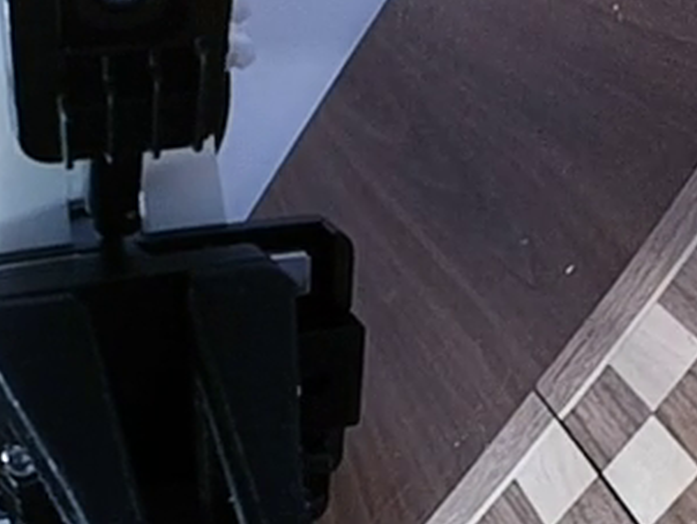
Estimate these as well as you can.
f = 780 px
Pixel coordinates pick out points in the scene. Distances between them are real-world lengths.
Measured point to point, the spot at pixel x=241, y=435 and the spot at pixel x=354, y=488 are 322mm apart.
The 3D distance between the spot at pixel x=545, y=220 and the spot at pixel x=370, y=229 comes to 162mm.
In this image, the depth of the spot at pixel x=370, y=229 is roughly 521mm.
